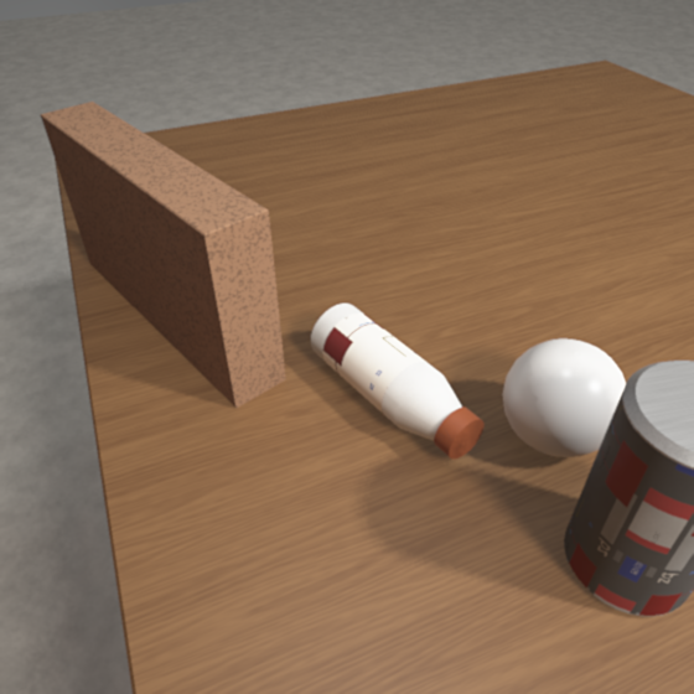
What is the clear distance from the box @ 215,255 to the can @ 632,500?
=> 0.210 metres
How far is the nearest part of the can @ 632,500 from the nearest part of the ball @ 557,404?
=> 0.021 metres
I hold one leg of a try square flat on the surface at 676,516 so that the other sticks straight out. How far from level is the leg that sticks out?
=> 0 deg
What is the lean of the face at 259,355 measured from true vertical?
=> 0 deg
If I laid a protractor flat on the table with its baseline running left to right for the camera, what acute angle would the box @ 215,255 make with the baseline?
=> 49 deg
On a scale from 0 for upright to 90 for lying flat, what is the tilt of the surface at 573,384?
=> 55 deg
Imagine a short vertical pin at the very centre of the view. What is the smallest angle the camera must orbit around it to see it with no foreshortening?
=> 41 deg
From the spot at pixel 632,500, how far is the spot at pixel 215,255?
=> 0.244 metres
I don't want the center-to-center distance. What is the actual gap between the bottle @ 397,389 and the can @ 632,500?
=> 0.069 metres
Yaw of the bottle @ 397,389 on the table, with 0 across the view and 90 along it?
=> 52 deg
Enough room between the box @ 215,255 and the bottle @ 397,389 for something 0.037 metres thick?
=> Nope
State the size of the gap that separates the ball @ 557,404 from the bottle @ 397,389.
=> 0.016 metres
